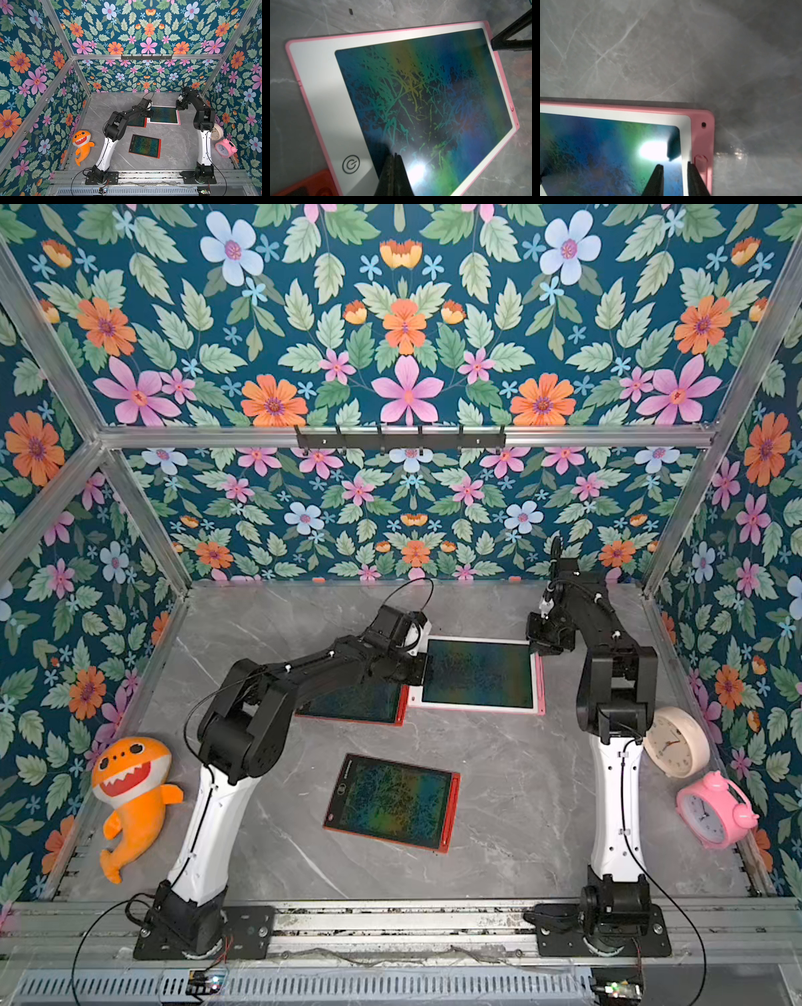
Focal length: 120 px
Estimate the sideways and vertical offset of the pink side rail at (702, 142) from the gripper's line of sight. -> For the TCP to aim directly at the pink side rail at (702, 142), the required in-plane correction is 0.025 metres right and 0.022 metres up.
What's the approach-axis offset to the pink side rail at (702, 142) from the fingertips? -> The forward offset of the pink side rail at (702, 142) from the gripper's fingertips along the gripper's pointing direction is 0.007 metres.
